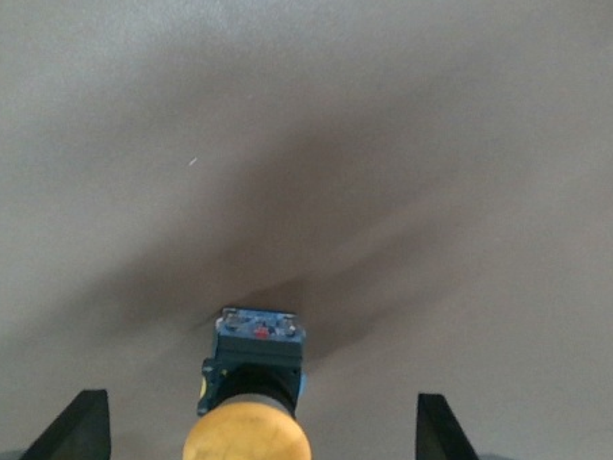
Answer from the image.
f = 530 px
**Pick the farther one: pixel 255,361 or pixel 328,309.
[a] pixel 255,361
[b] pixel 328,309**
b

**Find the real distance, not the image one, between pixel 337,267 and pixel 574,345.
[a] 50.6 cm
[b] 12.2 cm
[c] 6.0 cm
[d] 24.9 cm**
b

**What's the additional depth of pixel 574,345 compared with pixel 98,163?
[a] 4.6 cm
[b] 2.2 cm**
a

